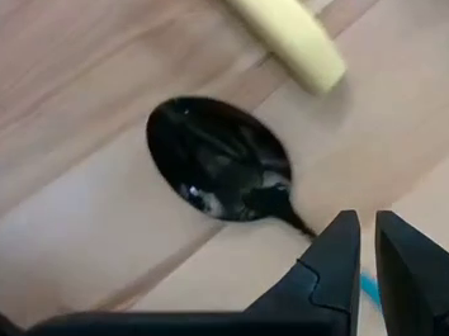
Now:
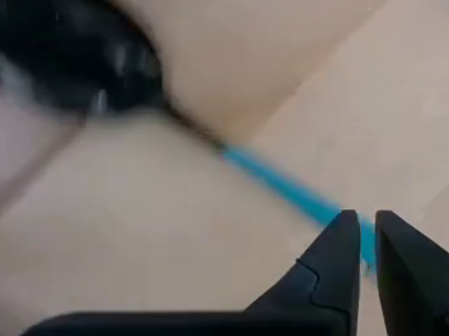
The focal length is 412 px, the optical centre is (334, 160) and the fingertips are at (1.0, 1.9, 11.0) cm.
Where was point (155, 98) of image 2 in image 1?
[282, 210]
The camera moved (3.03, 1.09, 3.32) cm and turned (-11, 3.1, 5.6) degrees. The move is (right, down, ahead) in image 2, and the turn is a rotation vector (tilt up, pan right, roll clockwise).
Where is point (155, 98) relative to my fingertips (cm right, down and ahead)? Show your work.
In image 1: (282, 210)
Lens distortion: small
Without the rotation = (282, 210) rotated by (11, -3.1, -5.6) degrees = (261, 137)
Disparity in x = 261 - 155 = 106 px
Pixels from centre = 261 - 334 = -73 px
Depth = (focal length × move right - pixels from centre × move ahead) / disparity = (412 × 3.03 - (-73) × 3.32) / 106 = (1248.36 - (-242.36)) / 106 = 1490.72 / 106 = 14.1 cm
Right of the camera = (x - centre x) × depth / focal length = (155 - 334) × 14.1 / 412 = -6.1 cm
Down from the camera = (y - centre y) × depth / focal length = (98 - 160) × 14.1 / 412 = -2.1 cm
Offset = (right, down, depth) - fingertips = (-6.1, -2.1, 14.1) - (1.0, 1.9, 11.0) = (-7.1, -4.0, 3.1) cm
Between the fingers? no
